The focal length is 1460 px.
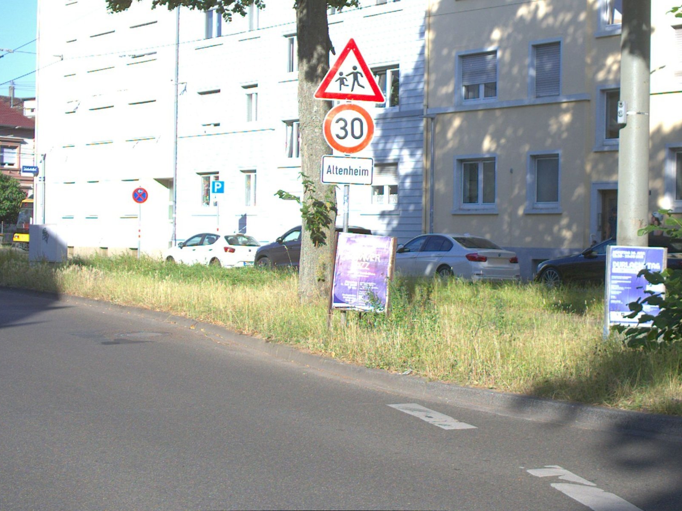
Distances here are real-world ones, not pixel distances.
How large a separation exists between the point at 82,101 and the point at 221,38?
34.0ft

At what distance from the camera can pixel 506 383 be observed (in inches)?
473

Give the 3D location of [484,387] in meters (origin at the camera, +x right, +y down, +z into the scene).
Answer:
(1.19, 1.09, 12.13)

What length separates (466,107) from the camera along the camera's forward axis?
136 ft

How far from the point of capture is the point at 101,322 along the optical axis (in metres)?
20.8

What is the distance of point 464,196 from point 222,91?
14.3 metres

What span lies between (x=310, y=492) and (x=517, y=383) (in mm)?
4062

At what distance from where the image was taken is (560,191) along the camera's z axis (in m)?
39.4

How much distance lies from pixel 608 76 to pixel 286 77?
1479 centimetres

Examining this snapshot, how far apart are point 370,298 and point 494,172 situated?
89.4 ft

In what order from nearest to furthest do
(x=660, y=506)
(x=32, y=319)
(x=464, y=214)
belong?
1. (x=660, y=506)
2. (x=32, y=319)
3. (x=464, y=214)

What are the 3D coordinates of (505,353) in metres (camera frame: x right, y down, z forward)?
(1.51, 0.89, 13.39)

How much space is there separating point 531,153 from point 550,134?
81cm

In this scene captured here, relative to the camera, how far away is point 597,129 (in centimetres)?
3739

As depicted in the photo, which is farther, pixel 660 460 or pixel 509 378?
pixel 509 378

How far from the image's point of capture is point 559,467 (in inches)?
346

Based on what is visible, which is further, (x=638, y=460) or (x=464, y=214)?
(x=464, y=214)

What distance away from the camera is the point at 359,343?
14820 mm

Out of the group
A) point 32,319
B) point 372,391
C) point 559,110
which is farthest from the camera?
point 559,110

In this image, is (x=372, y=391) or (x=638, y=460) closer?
(x=638, y=460)

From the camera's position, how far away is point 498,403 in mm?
11625

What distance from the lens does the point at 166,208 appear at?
2207 inches

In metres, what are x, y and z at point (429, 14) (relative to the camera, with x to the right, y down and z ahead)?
(2.61, -7.04, 42.87)
